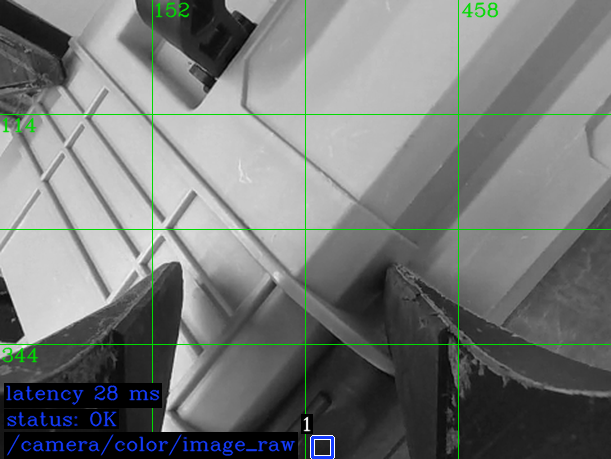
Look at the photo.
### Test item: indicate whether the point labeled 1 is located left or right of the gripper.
right

